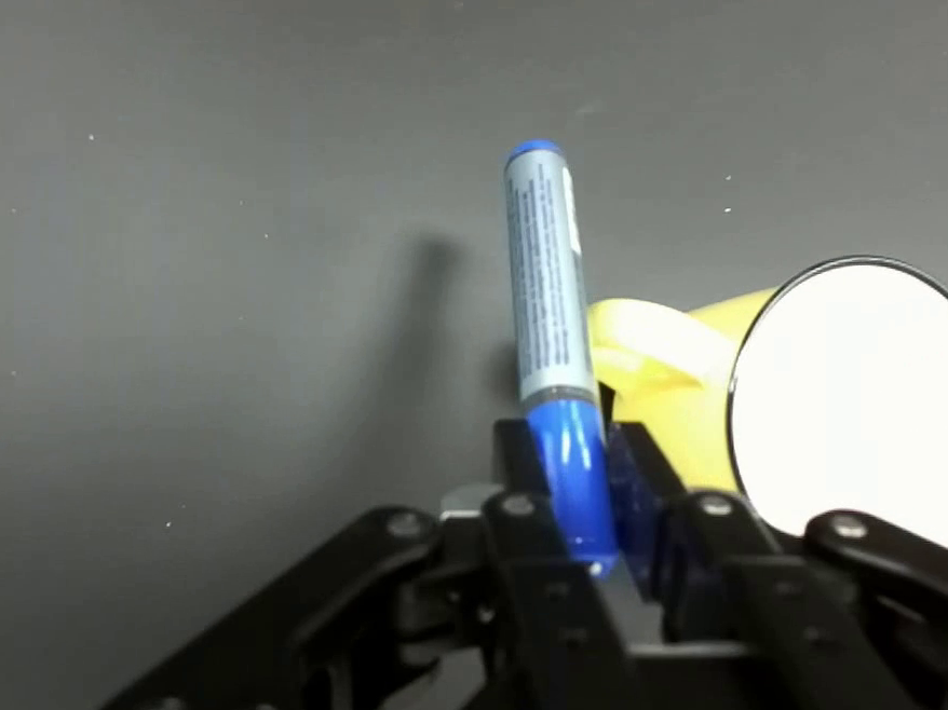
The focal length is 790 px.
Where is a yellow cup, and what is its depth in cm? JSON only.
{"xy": [872, 354], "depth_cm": 23.9}
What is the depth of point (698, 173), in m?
0.315
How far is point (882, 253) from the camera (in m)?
0.334
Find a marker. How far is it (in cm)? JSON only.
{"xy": [560, 405], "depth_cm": 17.6}
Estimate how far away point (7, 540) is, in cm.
25.3
